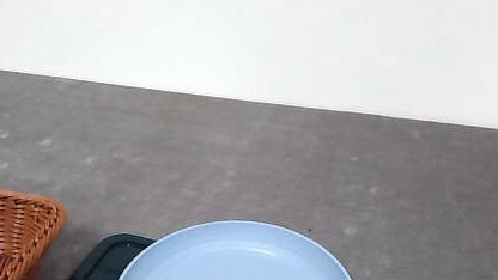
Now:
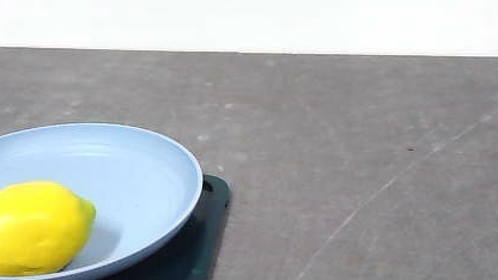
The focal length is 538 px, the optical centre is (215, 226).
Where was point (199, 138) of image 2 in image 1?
[346, 231]
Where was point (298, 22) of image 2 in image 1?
[449, 94]
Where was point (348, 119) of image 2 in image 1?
[494, 222]
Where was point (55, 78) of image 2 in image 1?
[211, 137]
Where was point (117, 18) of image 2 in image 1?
[270, 75]
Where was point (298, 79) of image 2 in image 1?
[443, 160]
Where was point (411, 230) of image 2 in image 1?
out of view
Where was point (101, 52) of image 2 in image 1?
[250, 104]
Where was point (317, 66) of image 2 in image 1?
[464, 143]
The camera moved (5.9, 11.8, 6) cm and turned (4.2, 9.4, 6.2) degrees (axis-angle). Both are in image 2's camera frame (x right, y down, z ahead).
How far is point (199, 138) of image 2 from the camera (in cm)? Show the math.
Match in image 1: (346, 231)
Lens distortion: small
Corrected for the turn = (346, 231) rotated by (-4.2, -9.4, -6.2) degrees = (258, 261)
Disparity in y = 261 - 138 = 123 px
Pixels from centre = 261 - 226 = 35 px
Depth = (focal length * move down - pixels from centre * move ahead) / disparity = (538 * 11.8 - 35 * 6) / 123 = (6348.4 - 210) / 123 = 6138.4 / 123 = 49.9 cm
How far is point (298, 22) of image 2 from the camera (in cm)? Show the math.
Match in image 1: (449, 94)
Lens distortion: small
Corrected for the turn = (449, 94) rotated by (-4.2, -9.4, -6.2) degrees = (335, 123)
Disparity in y = 123 - 22 = 101 px
Pixels from centre = 123 - 226 = -103 px
Depth = (focal length * move down - pixels from centre * move ahead) / disparity = (538 * 11.8 - (-103) * 6) / 101 = (6348.4 - (-618)) / 101 = 6966.4 / 101 = 69.0 cm
